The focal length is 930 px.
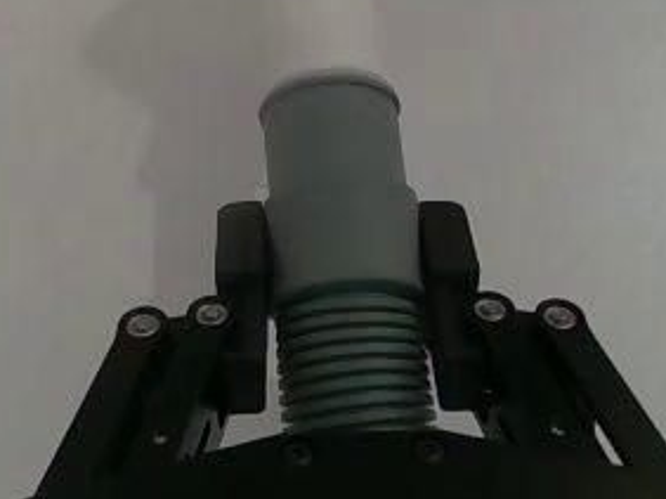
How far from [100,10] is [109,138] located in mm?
36

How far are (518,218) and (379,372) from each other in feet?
0.273

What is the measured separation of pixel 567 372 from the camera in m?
0.137

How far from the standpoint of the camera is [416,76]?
0.228 meters

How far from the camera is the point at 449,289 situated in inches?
5.83

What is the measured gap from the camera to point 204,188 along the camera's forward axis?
0.224 m

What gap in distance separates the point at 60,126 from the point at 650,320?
0.481 feet

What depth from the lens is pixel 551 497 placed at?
0.105 meters

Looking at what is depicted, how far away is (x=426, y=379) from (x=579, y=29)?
11.6 cm

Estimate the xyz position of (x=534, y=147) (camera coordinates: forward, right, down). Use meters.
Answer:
(0.220, 0.048, -0.024)

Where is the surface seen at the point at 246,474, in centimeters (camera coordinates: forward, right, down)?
(10.7, -1.0, 2.5)

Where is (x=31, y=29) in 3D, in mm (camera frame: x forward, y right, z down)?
(237, -79, -57)

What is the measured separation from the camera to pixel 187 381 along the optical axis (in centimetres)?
13.4

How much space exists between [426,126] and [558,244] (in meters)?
0.042

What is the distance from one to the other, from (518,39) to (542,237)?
5.1 cm

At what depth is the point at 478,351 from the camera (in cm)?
14.5

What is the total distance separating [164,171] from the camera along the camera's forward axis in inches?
8.89

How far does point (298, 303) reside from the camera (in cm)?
14.8
